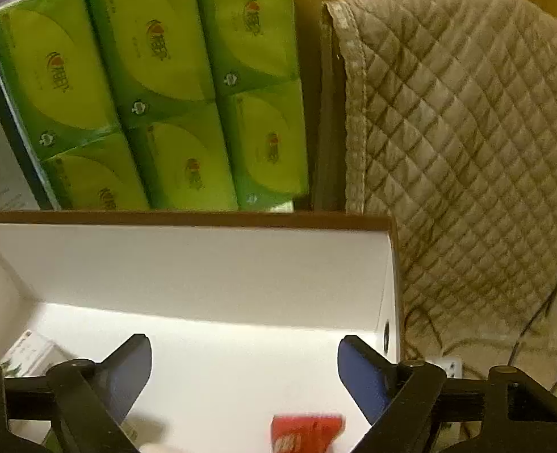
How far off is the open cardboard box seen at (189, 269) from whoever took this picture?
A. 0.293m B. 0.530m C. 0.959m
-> A
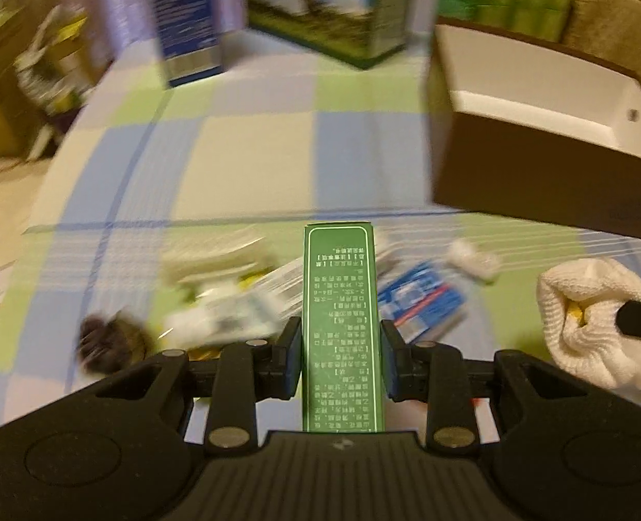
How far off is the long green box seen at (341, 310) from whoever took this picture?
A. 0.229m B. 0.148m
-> B
